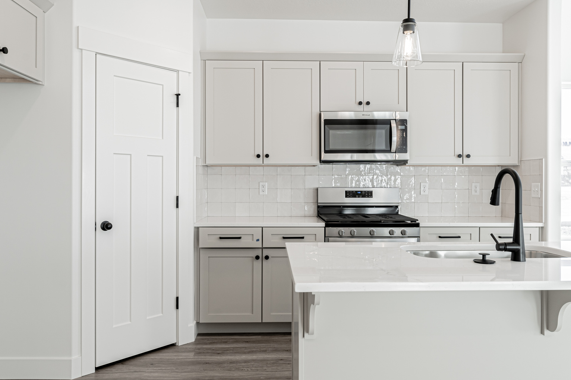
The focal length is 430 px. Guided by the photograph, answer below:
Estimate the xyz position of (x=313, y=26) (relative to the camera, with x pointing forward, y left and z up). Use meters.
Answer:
(3.88, -0.25, 1.49)

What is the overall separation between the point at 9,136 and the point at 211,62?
1617mm

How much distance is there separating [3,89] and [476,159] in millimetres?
3513

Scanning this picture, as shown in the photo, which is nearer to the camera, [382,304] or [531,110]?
[382,304]

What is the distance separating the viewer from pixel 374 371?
5.42ft

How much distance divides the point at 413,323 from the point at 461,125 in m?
2.49

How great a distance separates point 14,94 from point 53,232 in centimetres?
84

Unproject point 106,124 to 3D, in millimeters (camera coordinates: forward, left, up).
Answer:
(2703, 1124, 412)

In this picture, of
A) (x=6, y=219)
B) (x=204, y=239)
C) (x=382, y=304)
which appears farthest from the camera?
(x=204, y=239)

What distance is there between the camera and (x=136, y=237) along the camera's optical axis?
288 centimetres

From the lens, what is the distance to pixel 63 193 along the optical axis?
257 centimetres

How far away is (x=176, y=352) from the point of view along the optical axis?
3.03 meters

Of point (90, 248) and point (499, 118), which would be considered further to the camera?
point (499, 118)

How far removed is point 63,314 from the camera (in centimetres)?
260

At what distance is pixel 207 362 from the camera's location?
286cm

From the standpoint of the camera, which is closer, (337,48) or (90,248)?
(90,248)

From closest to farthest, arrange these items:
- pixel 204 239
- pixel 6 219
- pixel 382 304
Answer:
pixel 382 304 → pixel 6 219 → pixel 204 239

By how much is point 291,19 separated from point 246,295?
2436mm

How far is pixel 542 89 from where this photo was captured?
3.38 metres

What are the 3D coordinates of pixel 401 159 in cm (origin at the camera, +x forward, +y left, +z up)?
(360, -97, 25)

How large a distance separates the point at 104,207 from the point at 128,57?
98cm

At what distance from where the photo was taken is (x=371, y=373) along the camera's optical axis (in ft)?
5.42

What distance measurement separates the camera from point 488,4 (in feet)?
11.5
